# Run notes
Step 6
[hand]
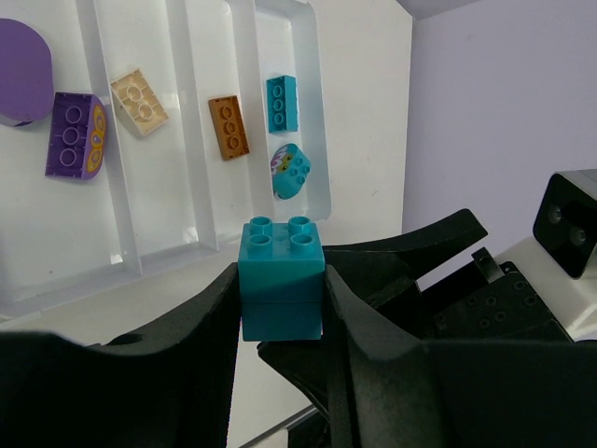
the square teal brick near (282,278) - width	1.2 inches
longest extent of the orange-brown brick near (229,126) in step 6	2.6 inches
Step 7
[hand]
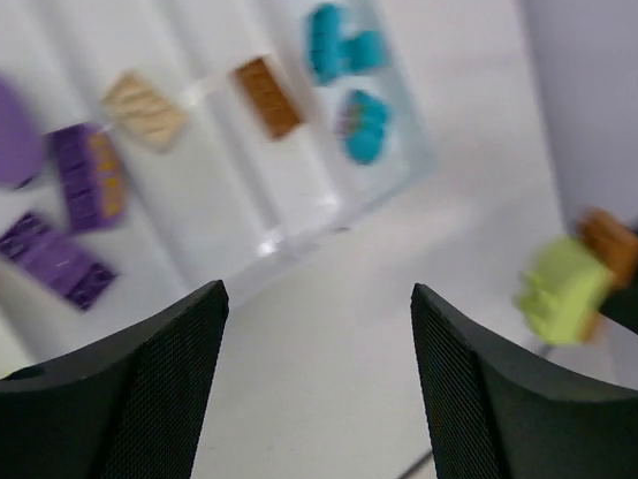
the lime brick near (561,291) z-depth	8.7 inches
